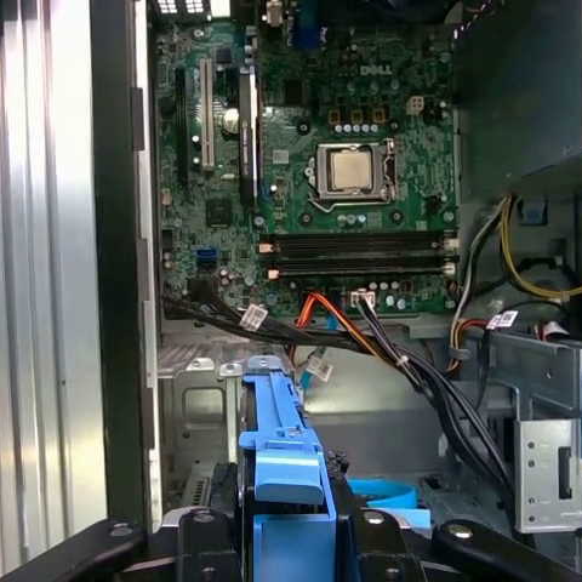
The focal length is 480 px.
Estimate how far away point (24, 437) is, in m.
0.412
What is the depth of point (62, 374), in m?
0.411
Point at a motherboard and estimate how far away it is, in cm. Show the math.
Pixel: (307, 158)
Edges: (305, 48), (307, 293)
Size in pixels = √((307 − 305)² + (293 − 48)²) = 245 px
Real size ≈ 20.2 cm
Distance = focal length × real size ÷ size in pixels = 480 × 20.2 ÷ 245 = 39.6 cm
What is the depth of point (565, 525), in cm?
25.6
